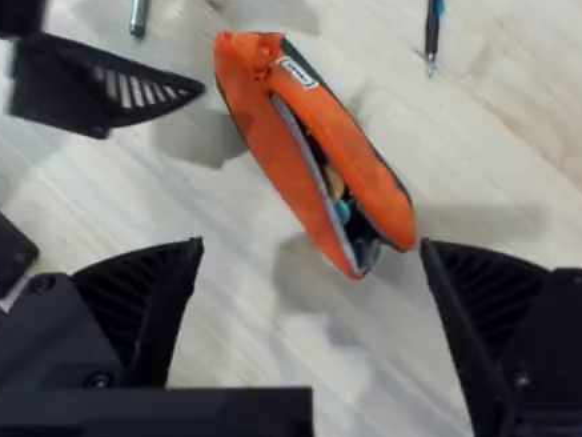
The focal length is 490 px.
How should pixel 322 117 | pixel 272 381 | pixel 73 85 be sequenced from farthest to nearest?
pixel 272 381
pixel 322 117
pixel 73 85

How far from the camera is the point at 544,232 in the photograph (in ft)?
1.398

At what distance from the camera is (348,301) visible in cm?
45.2

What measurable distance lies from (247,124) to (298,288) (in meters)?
0.159

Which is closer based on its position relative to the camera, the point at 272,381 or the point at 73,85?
the point at 73,85

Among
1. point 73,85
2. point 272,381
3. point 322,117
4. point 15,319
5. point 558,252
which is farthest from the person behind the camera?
point 272,381

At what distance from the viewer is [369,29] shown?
17.34 inches

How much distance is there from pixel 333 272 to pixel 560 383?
1.139ft

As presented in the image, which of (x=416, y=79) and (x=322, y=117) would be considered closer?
(x=322, y=117)

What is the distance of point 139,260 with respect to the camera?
0.164m

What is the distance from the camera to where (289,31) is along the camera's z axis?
450 millimetres

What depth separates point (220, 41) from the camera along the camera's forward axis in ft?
1.252

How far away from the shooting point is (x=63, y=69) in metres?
0.256

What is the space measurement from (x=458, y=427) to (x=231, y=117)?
1.163 ft

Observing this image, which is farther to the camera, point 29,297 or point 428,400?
point 428,400

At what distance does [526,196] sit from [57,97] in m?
0.375

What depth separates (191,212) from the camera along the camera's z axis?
469 millimetres

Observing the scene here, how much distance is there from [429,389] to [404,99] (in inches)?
10.50

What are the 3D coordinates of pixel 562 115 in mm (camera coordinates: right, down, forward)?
(240, -91, 420)

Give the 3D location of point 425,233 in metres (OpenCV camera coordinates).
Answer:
(0.122, 0.014, 0.440)

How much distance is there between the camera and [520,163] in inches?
16.80

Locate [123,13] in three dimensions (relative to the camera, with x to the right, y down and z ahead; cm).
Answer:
(-16.1, -19.7, 47.1)

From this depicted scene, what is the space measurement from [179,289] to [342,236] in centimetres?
22.5
